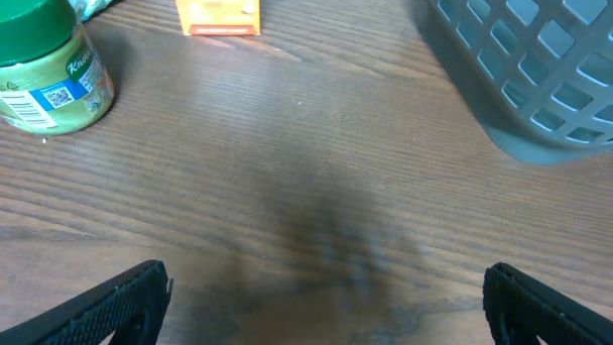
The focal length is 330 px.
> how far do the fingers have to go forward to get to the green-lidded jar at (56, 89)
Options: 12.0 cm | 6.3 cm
12.0 cm
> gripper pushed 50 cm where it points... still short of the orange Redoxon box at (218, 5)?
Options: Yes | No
No
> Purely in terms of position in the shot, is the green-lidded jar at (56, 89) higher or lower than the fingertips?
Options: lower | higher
higher
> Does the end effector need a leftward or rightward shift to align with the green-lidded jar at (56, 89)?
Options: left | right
left
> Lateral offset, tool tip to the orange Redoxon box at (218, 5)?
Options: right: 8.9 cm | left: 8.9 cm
left: 8.9 cm
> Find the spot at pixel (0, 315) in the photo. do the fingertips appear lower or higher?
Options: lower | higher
higher
